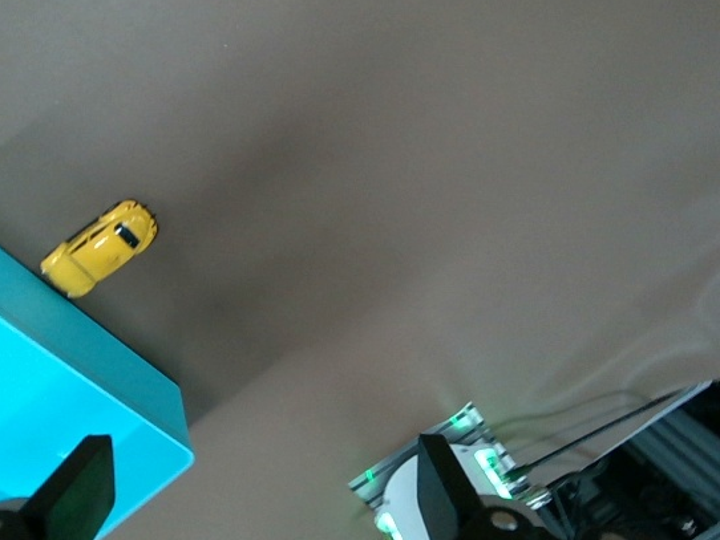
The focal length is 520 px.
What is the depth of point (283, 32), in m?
0.438
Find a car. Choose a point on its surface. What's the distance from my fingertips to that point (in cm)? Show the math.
Where the fingertips would meet: at (266, 442), depth ≈ 16.4 cm
Car: at (98, 248), depth ≈ 43.9 cm
Forward = object depth - fingertip depth = 43.9 - 16.4 = 27.5 cm
Right of the fingertips ≈ -16.1 cm
Down from the fingertips ≈ -6.2 cm
Total distance = √(forward² + right² + down²) = √(27.5² + (-16.1)² + (-6.2)²) = 32.5 cm
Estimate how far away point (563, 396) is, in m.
0.712
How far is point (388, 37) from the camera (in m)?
0.461
